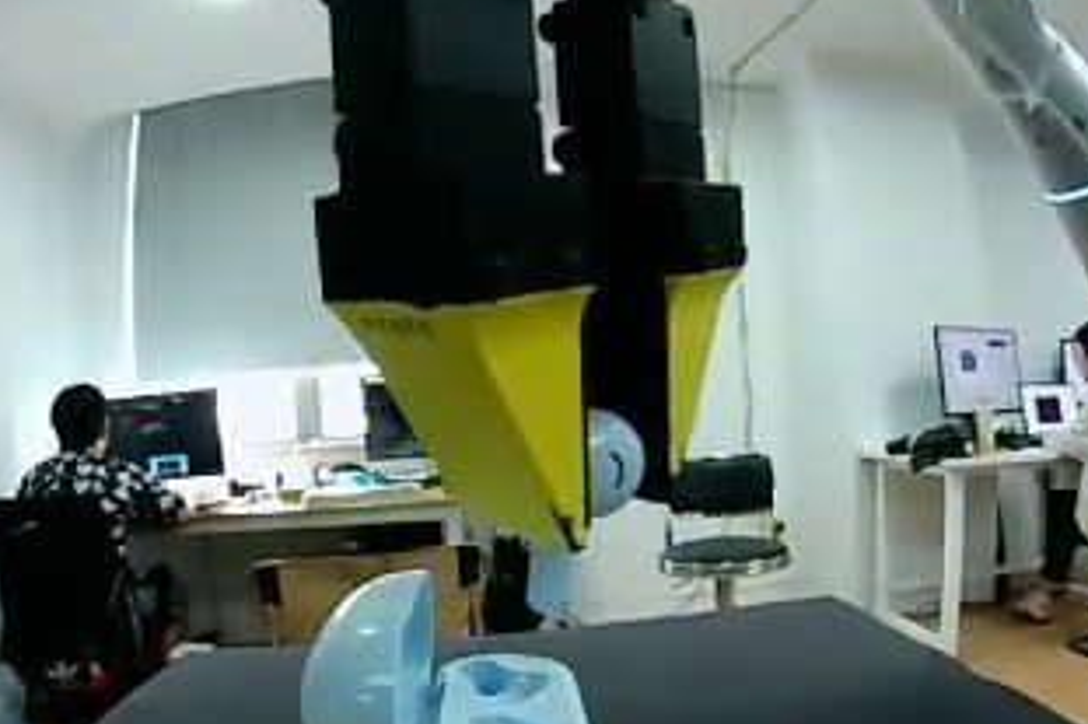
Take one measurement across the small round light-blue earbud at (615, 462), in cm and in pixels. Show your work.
Actual span ≈ 1.3 cm
Endpoints: (615, 414), (615, 508)
Span in pixels = 508 − 414 = 94 px
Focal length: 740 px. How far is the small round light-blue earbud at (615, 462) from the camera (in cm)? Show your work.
Depth = focal length × actual span ÷ span in pixels = 740 × 1.3 ÷ 94 = 10.2 cm
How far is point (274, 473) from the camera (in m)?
2.768
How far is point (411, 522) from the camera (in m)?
2.401
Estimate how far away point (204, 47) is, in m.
2.343
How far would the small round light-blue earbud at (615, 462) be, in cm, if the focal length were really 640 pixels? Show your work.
Depth = focal length × actual span ÷ span in pixels = 640 × 1.3 ÷ 94 = 8.9 cm
